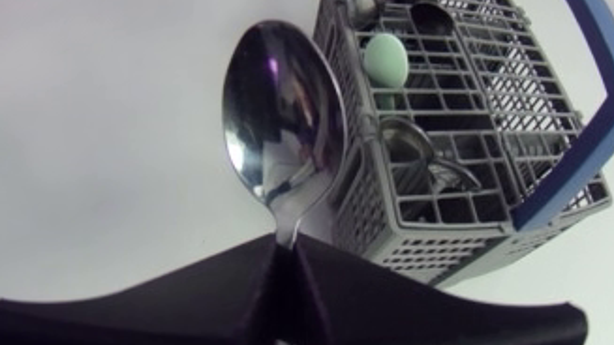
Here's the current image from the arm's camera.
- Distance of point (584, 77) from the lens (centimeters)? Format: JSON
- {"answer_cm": 44.9}
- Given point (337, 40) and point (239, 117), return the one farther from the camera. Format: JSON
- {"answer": "point (337, 40)"}
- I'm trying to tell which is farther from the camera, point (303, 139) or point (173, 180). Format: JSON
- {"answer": "point (173, 180)"}
